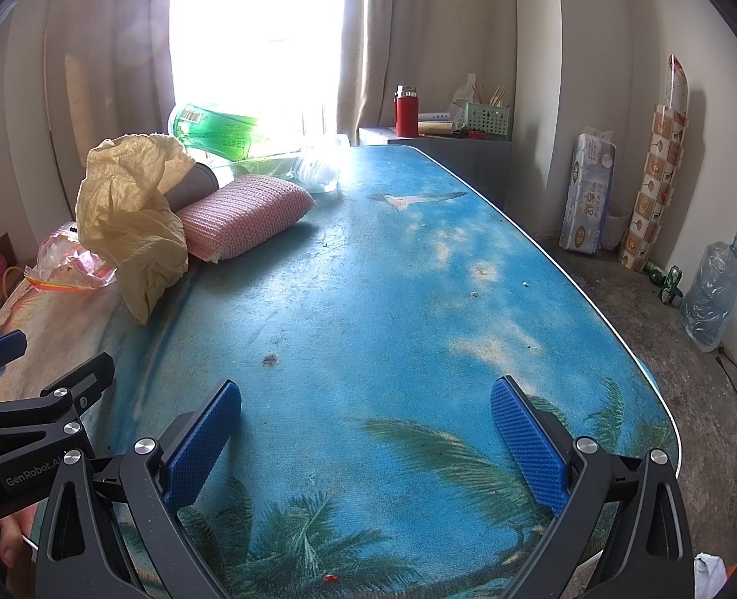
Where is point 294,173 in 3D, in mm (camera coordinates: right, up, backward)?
(-72, 124, -274)

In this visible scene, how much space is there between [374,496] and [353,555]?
0.022m

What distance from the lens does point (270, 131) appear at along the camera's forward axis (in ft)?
0.894

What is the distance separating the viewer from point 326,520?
0.255 ft

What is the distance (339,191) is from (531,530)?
1.012 ft

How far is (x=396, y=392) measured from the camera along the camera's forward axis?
11.8 cm

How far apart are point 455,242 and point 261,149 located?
22.1 cm

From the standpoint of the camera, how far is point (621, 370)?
4.53 inches

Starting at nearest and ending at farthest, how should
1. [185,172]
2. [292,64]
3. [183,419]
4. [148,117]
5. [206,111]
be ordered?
[183,419] < [185,172] < [206,111] < [148,117] < [292,64]

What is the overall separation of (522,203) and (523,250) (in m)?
1.237

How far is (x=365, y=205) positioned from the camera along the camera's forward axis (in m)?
0.265

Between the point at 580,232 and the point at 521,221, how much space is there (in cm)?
29.4

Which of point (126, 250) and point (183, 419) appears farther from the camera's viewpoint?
point (126, 250)

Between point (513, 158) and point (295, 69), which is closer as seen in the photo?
point (295, 69)

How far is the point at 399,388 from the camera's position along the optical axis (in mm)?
120

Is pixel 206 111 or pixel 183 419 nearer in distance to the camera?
pixel 183 419

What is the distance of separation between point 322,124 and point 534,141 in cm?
94.4

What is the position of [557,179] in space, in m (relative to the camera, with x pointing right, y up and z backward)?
(0.802, 0.508, -1.036)

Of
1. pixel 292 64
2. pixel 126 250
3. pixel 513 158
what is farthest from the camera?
pixel 513 158

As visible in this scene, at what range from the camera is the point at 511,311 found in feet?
0.506

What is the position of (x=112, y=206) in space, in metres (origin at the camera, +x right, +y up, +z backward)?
(-0.142, 0.051, -0.118)

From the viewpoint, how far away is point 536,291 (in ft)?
0.550

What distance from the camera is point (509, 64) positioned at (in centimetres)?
94.2
